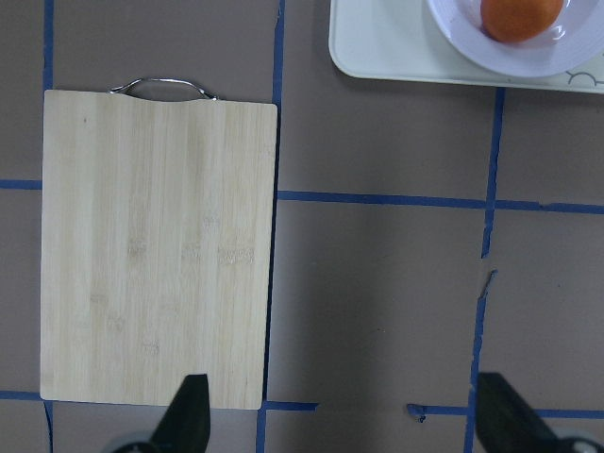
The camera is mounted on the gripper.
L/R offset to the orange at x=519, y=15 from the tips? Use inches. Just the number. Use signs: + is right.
7.5
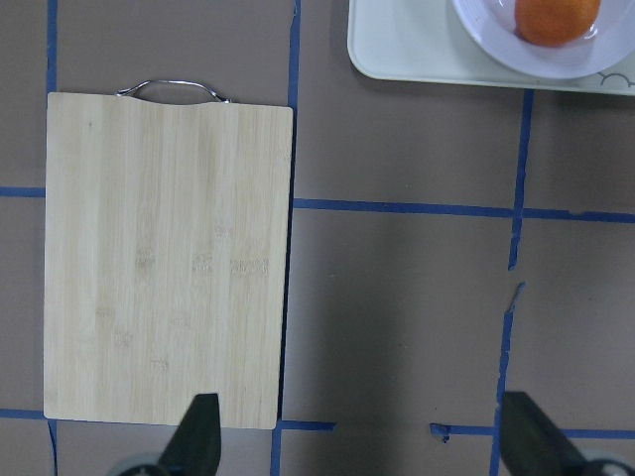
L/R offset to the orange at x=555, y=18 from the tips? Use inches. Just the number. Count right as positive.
7.8
